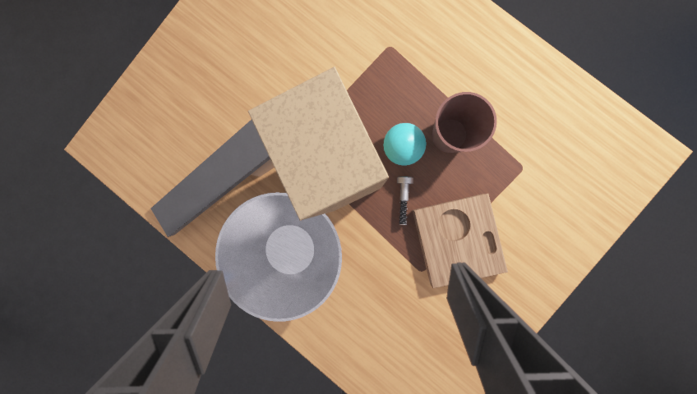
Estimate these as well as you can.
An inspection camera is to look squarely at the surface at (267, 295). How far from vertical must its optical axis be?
about 56 deg
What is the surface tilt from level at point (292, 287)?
about 55 deg
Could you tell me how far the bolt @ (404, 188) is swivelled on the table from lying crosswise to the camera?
about 87 deg
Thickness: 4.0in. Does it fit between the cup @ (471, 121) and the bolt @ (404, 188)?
no
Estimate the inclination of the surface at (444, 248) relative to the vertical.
about 90 deg
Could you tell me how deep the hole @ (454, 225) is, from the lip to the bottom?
about 0.4in
